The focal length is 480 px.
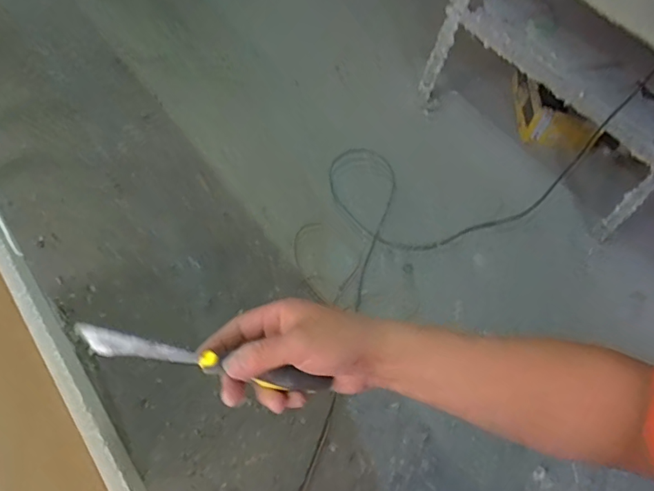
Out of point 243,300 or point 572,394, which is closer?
point 572,394

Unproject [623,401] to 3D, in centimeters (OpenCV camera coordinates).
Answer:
(22.5, 11.8, 36.4)

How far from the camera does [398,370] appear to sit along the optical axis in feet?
1.281

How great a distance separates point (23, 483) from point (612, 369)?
0.521 meters

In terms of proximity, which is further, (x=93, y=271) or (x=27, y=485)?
(x=93, y=271)

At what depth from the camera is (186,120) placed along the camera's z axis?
1.998m

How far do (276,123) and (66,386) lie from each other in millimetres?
1896

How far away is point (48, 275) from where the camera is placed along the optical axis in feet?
5.045

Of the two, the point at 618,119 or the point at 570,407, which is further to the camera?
the point at 618,119

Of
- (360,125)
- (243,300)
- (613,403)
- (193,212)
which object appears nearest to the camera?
(613,403)

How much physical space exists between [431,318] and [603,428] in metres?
1.341

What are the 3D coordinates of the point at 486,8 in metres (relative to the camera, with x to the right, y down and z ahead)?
(0.621, -0.925, 1.869)

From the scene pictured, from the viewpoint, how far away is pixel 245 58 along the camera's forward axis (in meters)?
2.223

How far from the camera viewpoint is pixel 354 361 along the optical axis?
382mm

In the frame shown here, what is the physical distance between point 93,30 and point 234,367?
237.7cm

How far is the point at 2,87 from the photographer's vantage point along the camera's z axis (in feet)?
6.469

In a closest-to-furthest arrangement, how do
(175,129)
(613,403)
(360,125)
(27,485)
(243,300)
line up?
(613,403) → (27,485) → (243,300) → (175,129) → (360,125)

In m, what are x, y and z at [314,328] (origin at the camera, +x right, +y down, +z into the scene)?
(-0.010, 0.065, 0.377)

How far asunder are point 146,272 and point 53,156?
0.623 m

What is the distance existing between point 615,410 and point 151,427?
119.0 centimetres

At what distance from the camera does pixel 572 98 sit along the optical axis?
1.751 meters

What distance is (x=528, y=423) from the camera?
37.8cm

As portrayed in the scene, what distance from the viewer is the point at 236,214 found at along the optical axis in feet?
5.702
